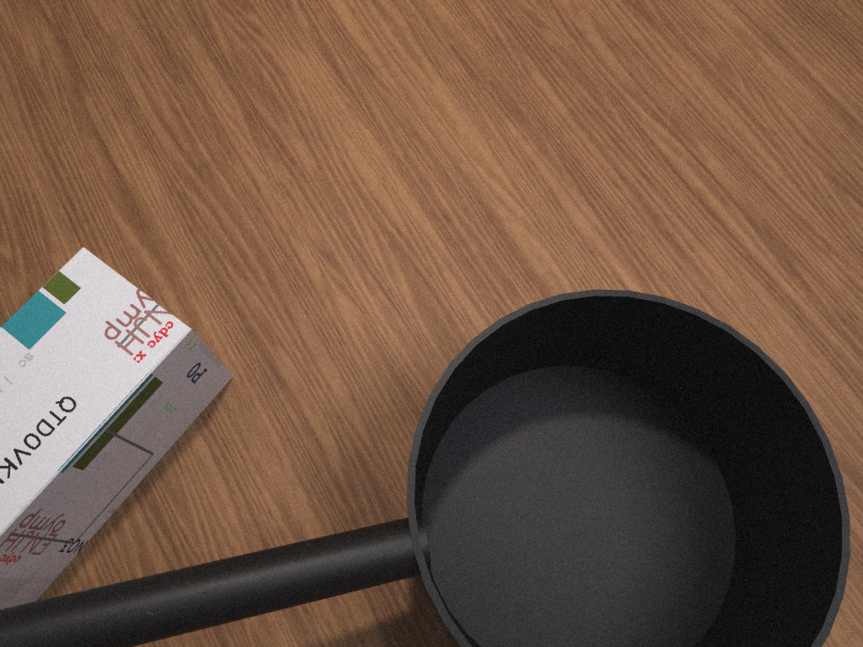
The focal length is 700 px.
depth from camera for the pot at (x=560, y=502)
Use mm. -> 356
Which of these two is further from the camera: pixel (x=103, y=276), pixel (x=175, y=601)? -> pixel (x=103, y=276)
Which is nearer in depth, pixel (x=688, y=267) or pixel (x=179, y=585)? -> pixel (x=179, y=585)
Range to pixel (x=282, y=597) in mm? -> 248
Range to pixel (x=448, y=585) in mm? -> 341
